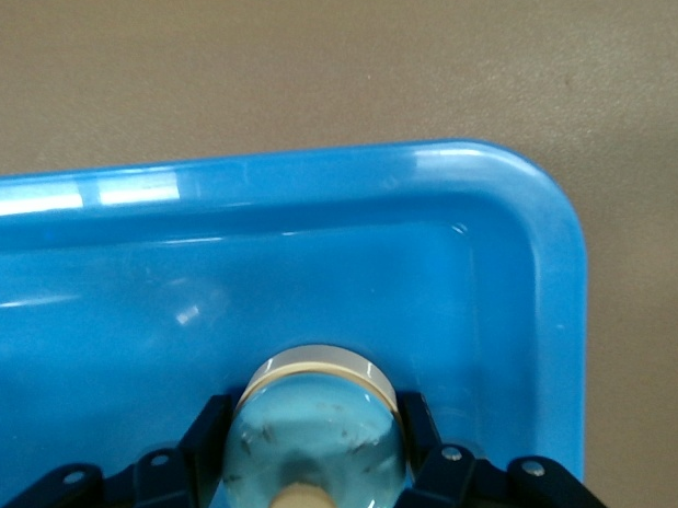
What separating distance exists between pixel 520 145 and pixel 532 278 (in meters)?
0.049

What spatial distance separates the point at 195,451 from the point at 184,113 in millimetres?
108

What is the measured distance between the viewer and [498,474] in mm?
109

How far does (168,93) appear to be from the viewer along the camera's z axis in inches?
5.67

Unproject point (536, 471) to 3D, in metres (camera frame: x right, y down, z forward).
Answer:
(0.047, 0.052, 0.100)

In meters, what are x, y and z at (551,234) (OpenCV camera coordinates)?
(0.057, -0.005, 0.112)

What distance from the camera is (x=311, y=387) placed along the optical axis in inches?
5.06

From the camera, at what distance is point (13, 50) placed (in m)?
0.145

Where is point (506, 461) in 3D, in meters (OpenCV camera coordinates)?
(0.054, 0.067, 0.135)

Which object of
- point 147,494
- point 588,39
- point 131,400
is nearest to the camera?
point 147,494

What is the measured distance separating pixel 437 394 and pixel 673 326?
0.279ft

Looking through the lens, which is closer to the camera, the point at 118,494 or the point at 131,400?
the point at 118,494

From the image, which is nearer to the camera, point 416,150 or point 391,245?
point 416,150

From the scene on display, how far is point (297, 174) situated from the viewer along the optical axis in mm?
112

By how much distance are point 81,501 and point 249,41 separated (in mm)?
138

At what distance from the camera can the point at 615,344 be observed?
147mm

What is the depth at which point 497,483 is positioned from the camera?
0.105 m

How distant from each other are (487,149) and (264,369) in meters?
0.100

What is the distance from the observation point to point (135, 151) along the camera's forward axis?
0.485ft

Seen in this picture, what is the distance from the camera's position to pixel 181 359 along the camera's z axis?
0.155m

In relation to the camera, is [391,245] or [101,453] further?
[101,453]

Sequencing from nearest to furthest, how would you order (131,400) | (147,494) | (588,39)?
(147,494), (588,39), (131,400)

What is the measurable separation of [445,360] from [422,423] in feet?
0.086
